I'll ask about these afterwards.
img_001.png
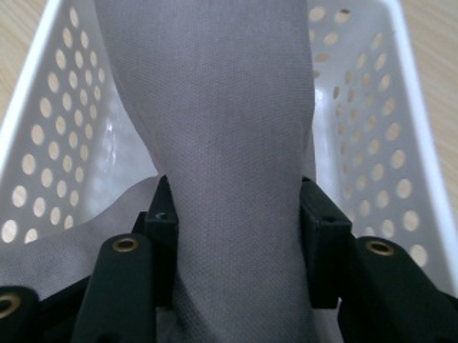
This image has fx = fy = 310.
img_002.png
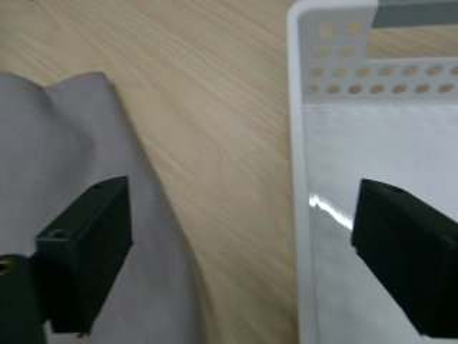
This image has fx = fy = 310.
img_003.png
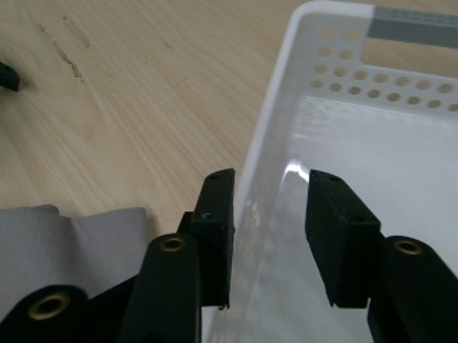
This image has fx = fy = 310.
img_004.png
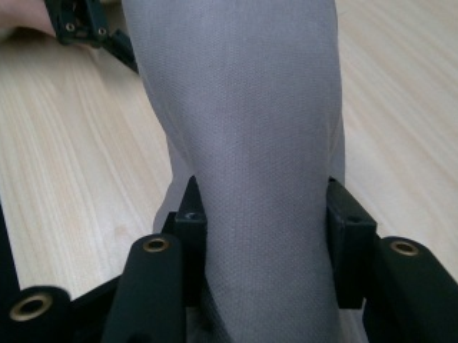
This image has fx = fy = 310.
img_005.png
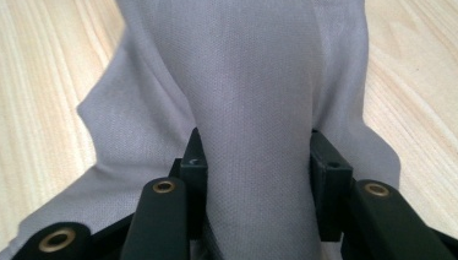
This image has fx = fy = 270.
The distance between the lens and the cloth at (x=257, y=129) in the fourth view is 0.079 m.
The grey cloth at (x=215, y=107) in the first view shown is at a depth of 0.082 m.
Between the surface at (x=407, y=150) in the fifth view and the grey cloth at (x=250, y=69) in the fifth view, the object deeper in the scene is the surface at (x=407, y=150) in the fifth view.
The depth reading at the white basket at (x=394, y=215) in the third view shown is 0.203 m.
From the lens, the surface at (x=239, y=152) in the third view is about 0.237 m away.
